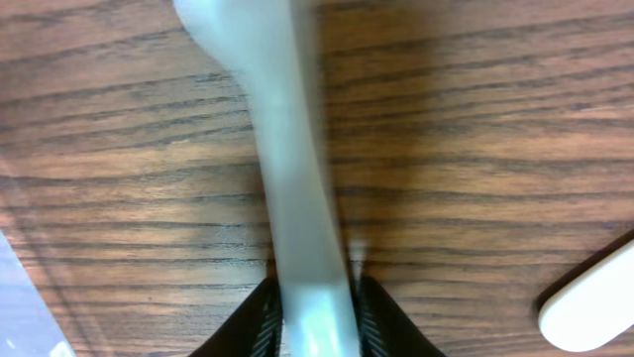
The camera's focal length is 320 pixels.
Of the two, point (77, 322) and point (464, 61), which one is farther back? point (77, 322)
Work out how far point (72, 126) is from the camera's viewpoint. roughly 7.7 centimetres
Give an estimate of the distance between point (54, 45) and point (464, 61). roughly 9.0 centimetres
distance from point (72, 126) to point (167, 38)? roughly 3.3 centimetres
